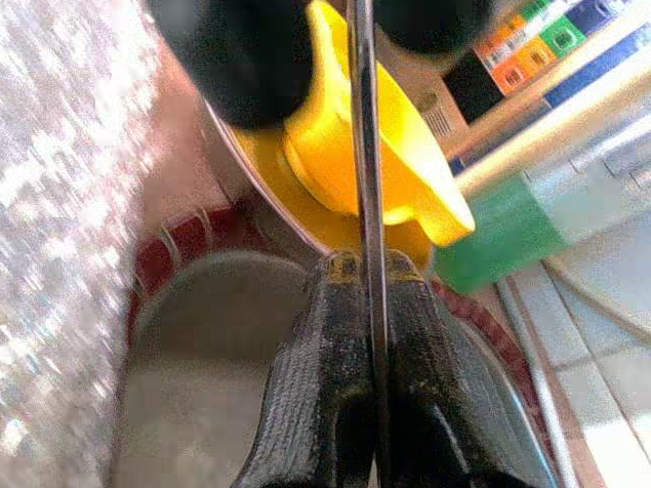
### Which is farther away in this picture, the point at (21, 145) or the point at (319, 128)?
the point at (319, 128)

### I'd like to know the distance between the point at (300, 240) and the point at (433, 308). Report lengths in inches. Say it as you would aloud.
three inches

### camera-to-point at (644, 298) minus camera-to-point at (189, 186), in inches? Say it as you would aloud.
eight inches

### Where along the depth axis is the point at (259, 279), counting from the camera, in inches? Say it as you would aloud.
eight inches

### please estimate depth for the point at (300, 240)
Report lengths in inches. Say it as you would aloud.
six inches

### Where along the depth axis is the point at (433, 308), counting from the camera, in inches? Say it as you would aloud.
three inches

